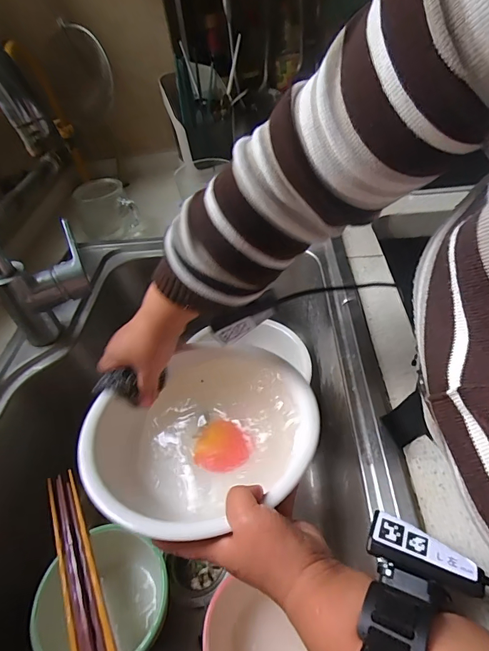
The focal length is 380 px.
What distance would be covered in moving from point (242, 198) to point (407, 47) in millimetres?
123

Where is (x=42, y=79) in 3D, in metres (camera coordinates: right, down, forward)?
(-0.348, -0.425, 0.650)

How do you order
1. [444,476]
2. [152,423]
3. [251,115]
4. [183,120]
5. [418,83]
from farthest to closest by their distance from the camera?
1. [251,115]
2. [183,120]
3. [152,423]
4. [444,476]
5. [418,83]

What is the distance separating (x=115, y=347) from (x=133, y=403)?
0.217 feet

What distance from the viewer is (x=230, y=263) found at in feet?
0.976

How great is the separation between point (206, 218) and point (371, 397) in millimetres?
239

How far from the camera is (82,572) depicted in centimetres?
39.1

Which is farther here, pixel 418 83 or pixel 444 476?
pixel 444 476

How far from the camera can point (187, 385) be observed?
43.5cm

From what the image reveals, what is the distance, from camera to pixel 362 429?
1.203 feet

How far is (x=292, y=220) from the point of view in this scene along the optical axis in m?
0.268

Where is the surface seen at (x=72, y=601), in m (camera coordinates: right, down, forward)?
(-0.170, 0.273, 0.372)

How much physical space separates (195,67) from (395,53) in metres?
0.648

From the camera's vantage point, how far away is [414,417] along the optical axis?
1.172 ft

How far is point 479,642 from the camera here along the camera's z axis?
0.202 metres

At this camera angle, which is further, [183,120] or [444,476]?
[183,120]

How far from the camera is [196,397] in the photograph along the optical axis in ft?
1.396

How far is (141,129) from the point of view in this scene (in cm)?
79.2

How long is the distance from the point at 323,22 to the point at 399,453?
1.048 metres

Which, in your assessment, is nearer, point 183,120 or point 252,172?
point 252,172

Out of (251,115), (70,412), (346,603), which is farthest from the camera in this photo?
(251,115)

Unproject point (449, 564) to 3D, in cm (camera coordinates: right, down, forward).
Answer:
(13.0, 15.2, 23.9)

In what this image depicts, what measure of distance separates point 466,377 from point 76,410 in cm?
50.2
